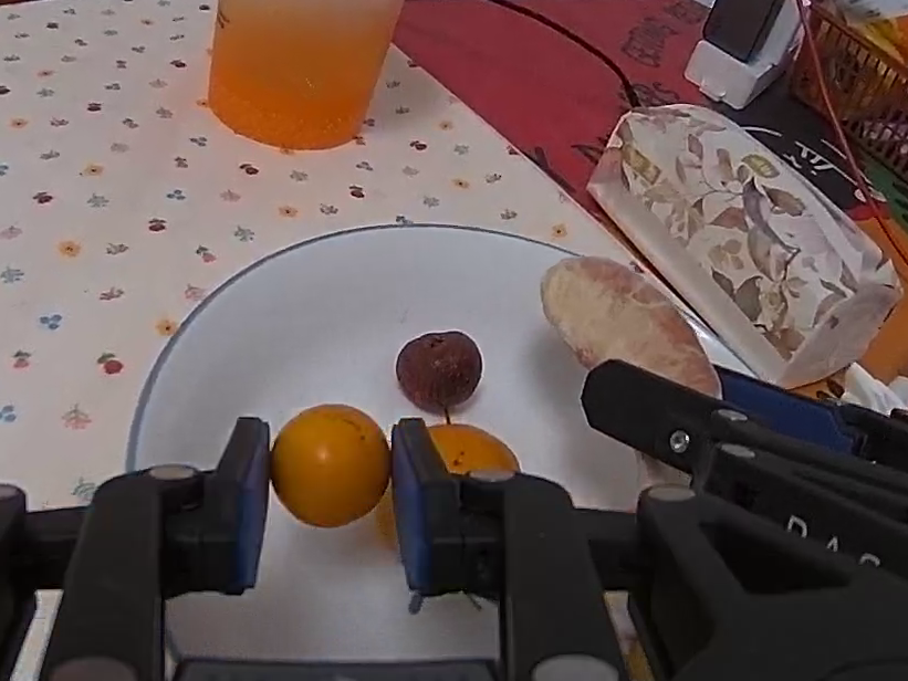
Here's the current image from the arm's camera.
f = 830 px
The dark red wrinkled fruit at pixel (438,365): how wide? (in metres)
0.026 m
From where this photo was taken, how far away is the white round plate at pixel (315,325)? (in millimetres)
243 mm.
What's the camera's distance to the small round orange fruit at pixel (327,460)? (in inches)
It's about 5.4 in away.
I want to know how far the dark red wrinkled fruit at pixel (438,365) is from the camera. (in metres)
The dark red wrinkled fruit at pixel (438,365) sits about 0.241 m away.
